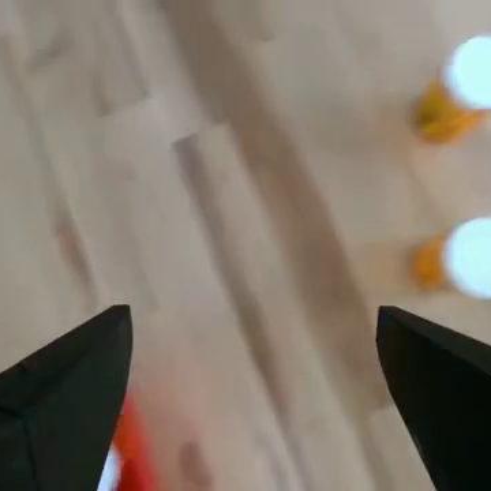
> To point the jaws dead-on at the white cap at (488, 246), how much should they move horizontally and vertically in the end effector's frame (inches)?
Move the gripper 5.4 inches to the right and 1.1 inches down.
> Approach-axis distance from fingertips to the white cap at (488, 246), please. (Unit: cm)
13.0 centimetres forward.
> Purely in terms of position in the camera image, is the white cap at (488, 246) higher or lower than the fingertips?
In the camera image, the white cap at (488, 246) appears higher than the fingertips.
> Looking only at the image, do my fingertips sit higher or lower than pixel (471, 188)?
In the image, the fingertips appear lower than pixel (471, 188).
